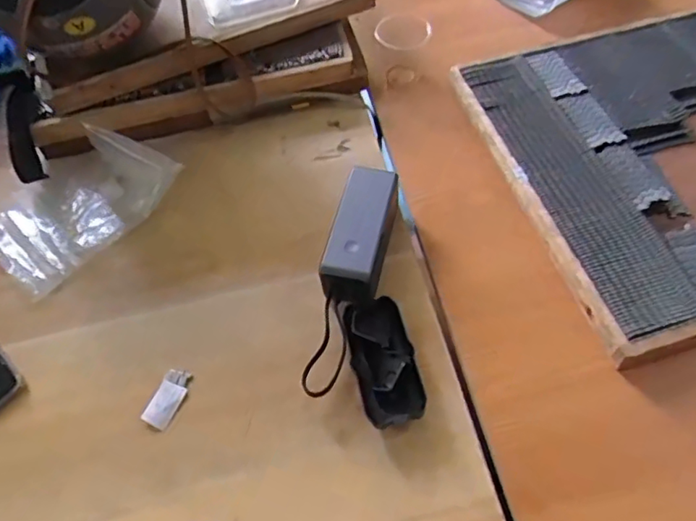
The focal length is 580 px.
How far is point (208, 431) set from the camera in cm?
50.5

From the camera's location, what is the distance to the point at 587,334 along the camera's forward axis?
523mm

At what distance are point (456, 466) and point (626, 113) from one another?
1.399 ft

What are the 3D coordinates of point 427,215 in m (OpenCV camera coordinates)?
(0.084, -0.048, 0.603)

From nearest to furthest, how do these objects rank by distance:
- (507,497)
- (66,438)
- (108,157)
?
(507,497) → (66,438) → (108,157)

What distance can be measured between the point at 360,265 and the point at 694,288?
0.984ft

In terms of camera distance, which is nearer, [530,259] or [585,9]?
[530,259]

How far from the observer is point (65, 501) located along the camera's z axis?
0.478 metres

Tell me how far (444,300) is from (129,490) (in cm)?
31.3

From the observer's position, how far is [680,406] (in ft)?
1.546

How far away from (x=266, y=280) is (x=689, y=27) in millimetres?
611

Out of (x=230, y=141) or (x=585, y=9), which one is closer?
(x=230, y=141)

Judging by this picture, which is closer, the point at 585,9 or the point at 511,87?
the point at 511,87

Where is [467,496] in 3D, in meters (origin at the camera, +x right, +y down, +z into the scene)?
(0.093, 0.182, 0.461)

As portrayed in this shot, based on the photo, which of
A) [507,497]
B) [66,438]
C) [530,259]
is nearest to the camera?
[507,497]

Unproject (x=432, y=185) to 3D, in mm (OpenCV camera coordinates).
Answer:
(92, -82, 617)

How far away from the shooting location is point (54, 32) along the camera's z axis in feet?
1.822

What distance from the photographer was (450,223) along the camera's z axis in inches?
23.56

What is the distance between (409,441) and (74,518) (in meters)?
0.269

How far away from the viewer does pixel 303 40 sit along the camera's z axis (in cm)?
69.1

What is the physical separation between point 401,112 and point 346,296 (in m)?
0.266

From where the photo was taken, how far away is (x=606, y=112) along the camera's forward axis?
629 mm

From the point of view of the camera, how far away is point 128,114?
2.176ft
